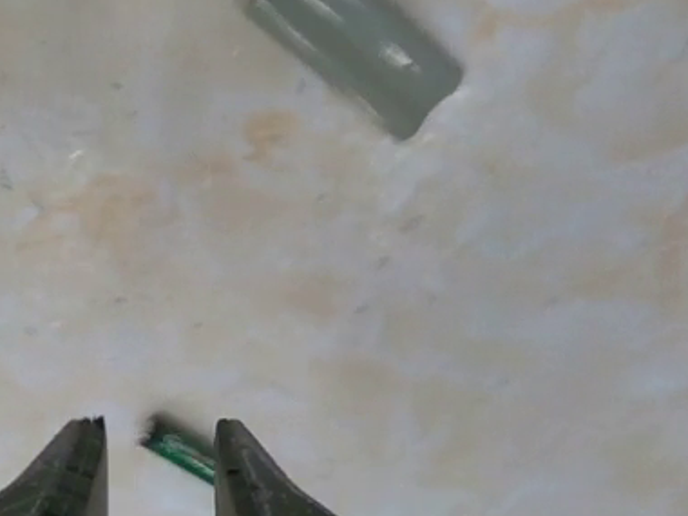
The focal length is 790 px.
**Check whether the distance from the camera to the surface at (x=614, y=330) is below 33cm. Reply YES or NO.**
YES.

**Camera distance of the surface at (x=410, y=236)? No need to be exact. Reply in plain English.**
The distance between the camera and the surface at (x=410, y=236) comes out to 23cm.

**Next, the distance between the surface at (x=410, y=236) and the surface at (x=607, y=64). No need to be exact. Reply in plain English.**
Straight-line distance, the surface at (x=410, y=236) to the surface at (x=607, y=64): 6cm.

**What's the range from the camera to the surface at (x=645, y=86)? No need to be exact. Reply in plain English.**
The surface at (x=645, y=86) sits 22cm from the camera.

**Depth order question: does the surface at (x=66, y=259) come after the surface at (x=679, y=502) going away from the camera? Reply YES or NO.**
NO.

